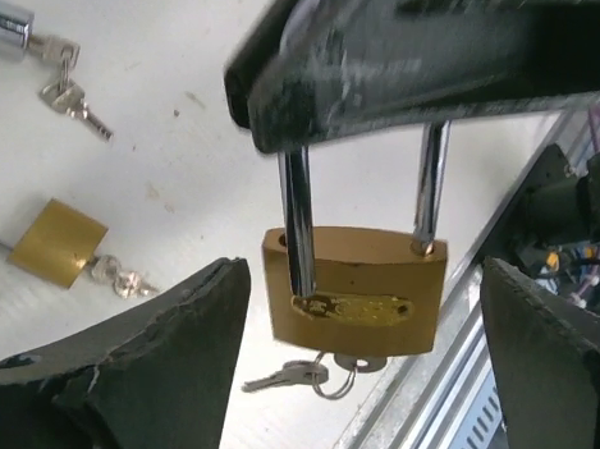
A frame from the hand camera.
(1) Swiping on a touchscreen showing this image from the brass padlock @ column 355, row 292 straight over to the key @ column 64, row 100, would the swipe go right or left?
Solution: left
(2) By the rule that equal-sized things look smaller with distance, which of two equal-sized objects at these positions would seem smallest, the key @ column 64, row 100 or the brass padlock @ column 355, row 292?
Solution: the key
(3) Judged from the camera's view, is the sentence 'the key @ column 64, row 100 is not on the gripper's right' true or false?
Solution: true
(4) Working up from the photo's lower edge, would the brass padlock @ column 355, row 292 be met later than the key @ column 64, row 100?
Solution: no
